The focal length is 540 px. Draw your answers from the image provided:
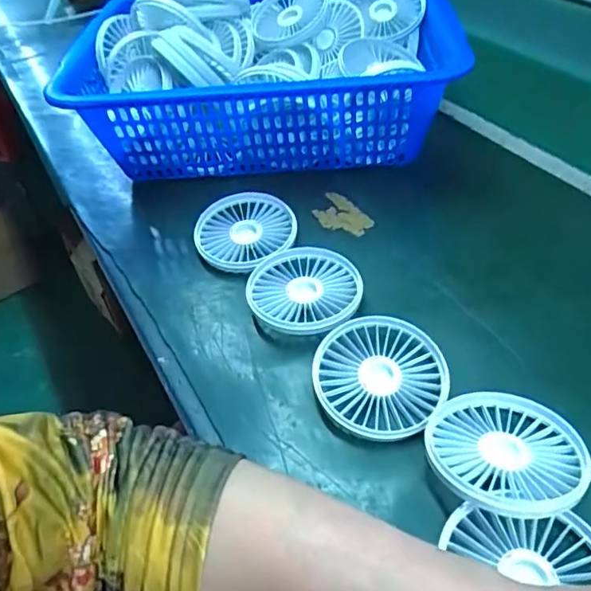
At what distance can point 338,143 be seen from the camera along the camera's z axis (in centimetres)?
53.4

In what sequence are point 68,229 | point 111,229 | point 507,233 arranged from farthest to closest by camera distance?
point 68,229, point 111,229, point 507,233

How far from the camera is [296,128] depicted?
1.690ft

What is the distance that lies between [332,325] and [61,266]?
3.821ft

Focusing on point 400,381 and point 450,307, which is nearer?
point 400,381

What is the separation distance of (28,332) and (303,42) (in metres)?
1.260

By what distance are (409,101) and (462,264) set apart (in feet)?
0.540

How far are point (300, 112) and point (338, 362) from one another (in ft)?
0.826

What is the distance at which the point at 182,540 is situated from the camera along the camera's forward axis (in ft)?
0.823

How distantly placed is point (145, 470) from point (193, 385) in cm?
12.5

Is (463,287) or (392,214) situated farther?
(392,214)

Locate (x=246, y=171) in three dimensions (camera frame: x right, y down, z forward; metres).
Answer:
(-0.051, -0.129, 0.565)

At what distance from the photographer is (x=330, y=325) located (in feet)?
1.289

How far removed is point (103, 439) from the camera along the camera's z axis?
0.272m

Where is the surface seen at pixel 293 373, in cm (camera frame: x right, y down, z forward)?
(-0.1, 5.5, 37.8)

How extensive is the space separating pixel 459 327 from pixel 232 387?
174 mm

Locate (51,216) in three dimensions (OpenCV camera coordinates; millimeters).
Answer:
(-580, -189, 1302)

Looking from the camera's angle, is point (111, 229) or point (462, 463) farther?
point (111, 229)

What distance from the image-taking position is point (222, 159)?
0.551m

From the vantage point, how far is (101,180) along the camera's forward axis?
0.566m

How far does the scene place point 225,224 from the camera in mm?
504

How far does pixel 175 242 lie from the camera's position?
509mm

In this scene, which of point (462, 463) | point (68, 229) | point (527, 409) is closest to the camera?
point (462, 463)
